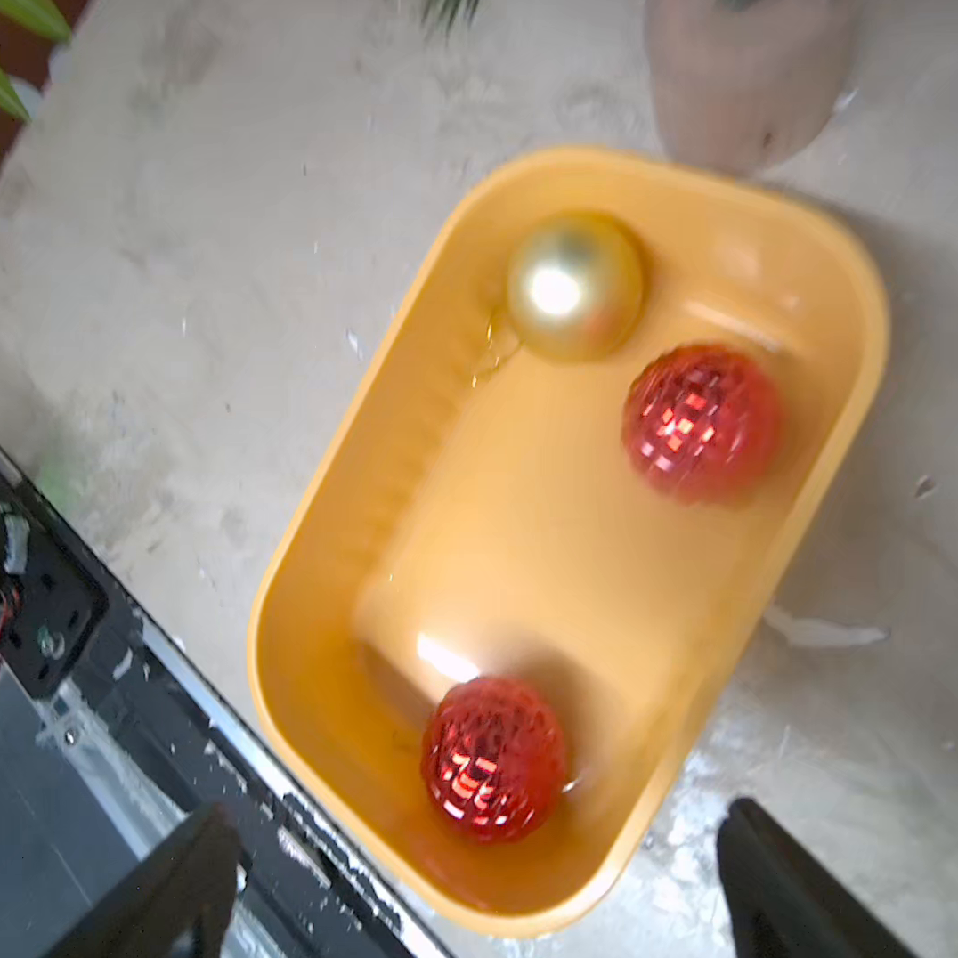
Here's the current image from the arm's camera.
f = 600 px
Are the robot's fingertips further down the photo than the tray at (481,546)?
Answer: Yes.
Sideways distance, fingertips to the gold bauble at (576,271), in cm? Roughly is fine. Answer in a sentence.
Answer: I need to move sideways to line up with the gold bauble at (576,271), and the move is 4 centimetres right.
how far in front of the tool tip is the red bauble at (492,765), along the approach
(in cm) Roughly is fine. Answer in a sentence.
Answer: Moving straight along its axis, the tool tip reaches the level of the red bauble at (492,765) after 9 centimetres.
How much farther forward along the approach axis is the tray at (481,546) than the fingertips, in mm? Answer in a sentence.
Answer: The axial distance from the jaws to the tray at (481,546) is 174 millimetres.
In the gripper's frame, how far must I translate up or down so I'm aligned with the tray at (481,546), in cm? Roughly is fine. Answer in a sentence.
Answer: For the arm to point straight at the tray at (481,546), its up/down shift in the end effector's frame is 6 centimetres down.
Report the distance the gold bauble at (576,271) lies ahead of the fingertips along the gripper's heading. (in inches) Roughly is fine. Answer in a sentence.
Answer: Projected onto the approach axis, the distance from the fingertips to the gold bauble at (576,271) comes to 7 inches.
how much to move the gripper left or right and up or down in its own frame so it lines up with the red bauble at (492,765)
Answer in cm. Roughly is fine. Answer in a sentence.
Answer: In the gripper frame, pointing the fingers straight at the red bauble at (492,765) calls for a shift of 1 centimetre right and 9 centimetres down.
